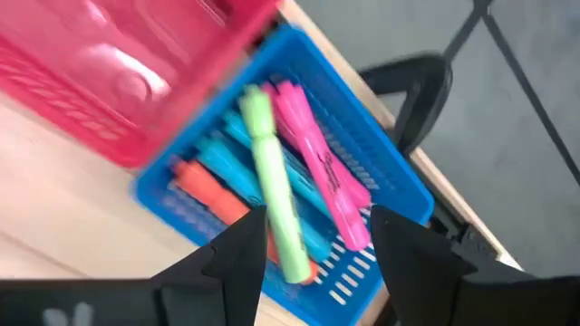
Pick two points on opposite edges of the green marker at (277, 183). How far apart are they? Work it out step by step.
True size ≈ 1.7 cm
Edge pixels: (261, 188), (288, 181)
Size in pixels = √((288 − 261)² + (188 − 181)²) = 28 px
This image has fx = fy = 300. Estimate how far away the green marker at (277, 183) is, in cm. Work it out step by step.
Distance from the camera = focal length × true size / size in pixels = 300 × 1.7 / 28 = 18.2 cm
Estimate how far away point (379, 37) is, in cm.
128.0
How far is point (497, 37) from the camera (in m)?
1.63
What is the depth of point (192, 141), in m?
0.15
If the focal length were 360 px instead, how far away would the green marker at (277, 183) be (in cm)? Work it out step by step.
Distance from the camera = focal length × true size / size in pixels = 360 × 1.7 / 28 = 21.9 cm
